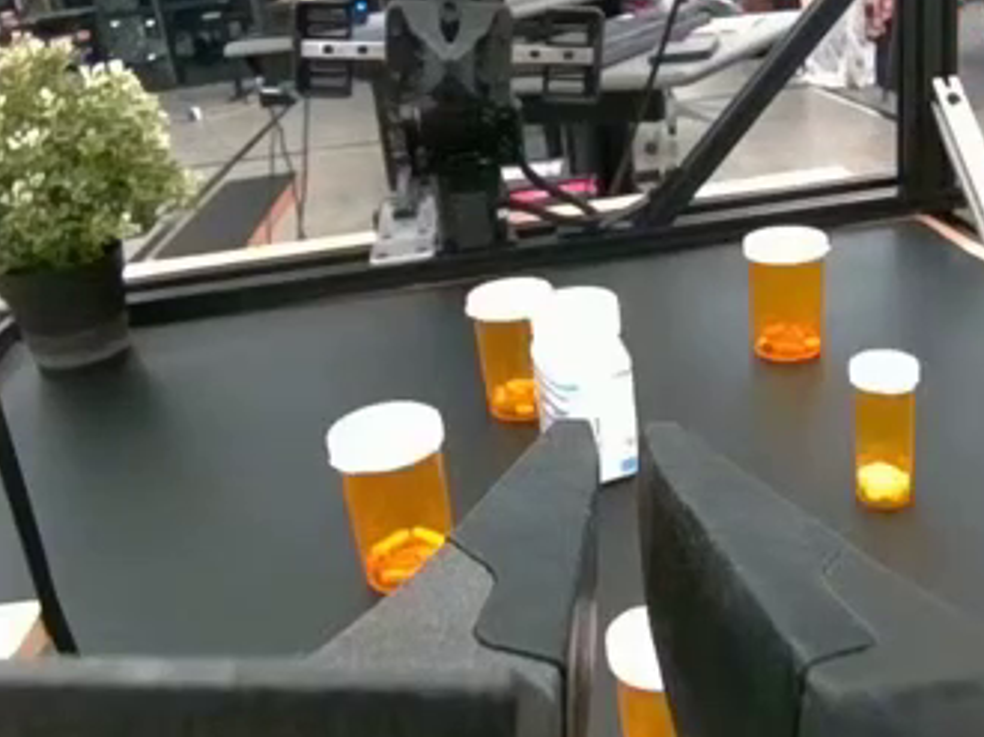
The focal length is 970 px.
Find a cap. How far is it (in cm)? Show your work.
Pixel: (386, 434)
Edges: (330, 446), (442, 427)
Size in pixels = √((442 − 330)² + (446 − 427)²) = 114 px
Physical size ≈ 4.4 cm
Distance from the camera = focal length × physical size / size in pixels = 970 × 4.4 / 114 = 37.4 cm
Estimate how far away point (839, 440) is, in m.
0.461
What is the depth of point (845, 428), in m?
0.472
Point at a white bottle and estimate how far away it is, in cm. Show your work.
Pixel: (579, 356)
Edges: (536, 391), (631, 379)
Size in pixels = √((631 − 536)² + (391 − 379)²) = 96 px
Physical size ≈ 4.3 cm
Distance from the camera = focal length × physical size / size in pixels = 970 × 4.3 / 96 = 43.4 cm
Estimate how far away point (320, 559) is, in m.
0.423
